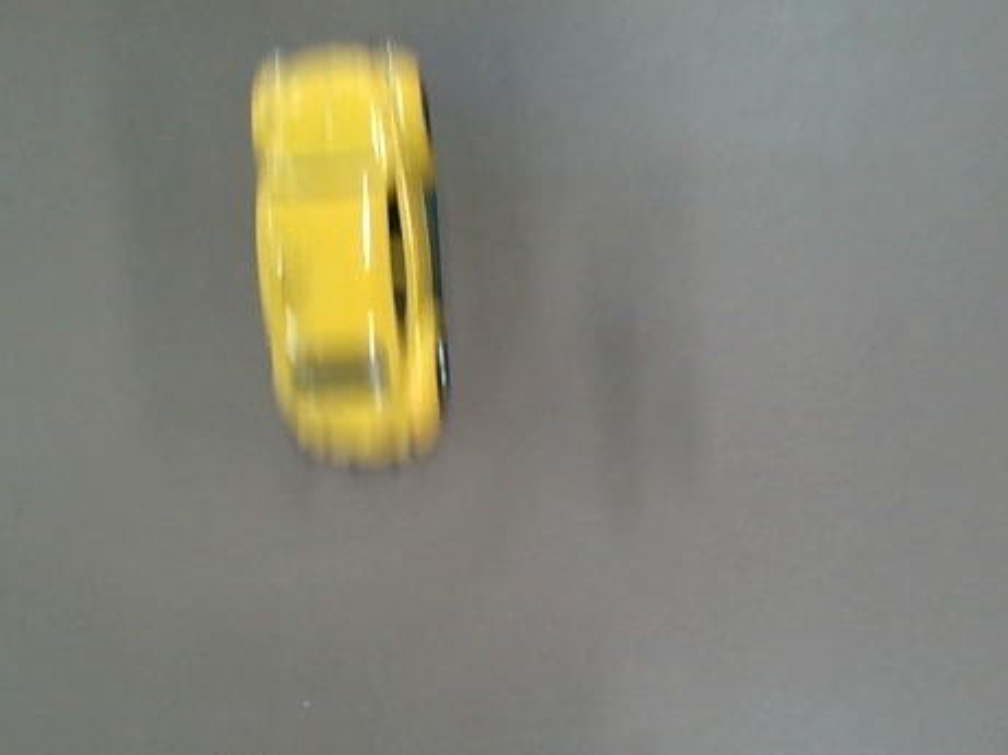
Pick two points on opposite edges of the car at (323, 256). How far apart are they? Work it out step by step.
Real size ≈ 4.5 cm
Edge pixels: (256, 261), (437, 250)
Size in the image = √((437 − 256)² + (261 − 250)²) = 181 px
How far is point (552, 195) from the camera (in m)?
0.243
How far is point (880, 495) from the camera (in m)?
0.244
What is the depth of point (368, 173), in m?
0.192
